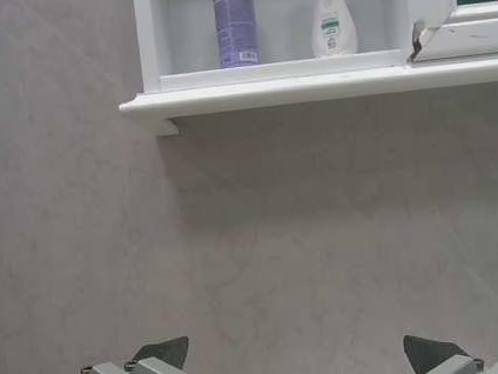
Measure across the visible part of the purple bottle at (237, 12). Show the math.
True size: about 4.3 cm
Edges: (215, 15), (254, 10)
Apparent size = sqrt((254 - 215)^2 + (15 - 10)^2) = 39 px
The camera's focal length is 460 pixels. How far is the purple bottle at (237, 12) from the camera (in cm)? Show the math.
Depth = focal length * true size / apparent size = 460 * 4.3 / 39 = 50.7 cm
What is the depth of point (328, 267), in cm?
59.7
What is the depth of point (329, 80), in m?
0.46
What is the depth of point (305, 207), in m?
0.59
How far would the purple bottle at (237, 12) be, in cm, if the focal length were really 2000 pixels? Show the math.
Depth = focal length * true size / apparent size = 2000 * 4.3 / 39 = 220.5 cm
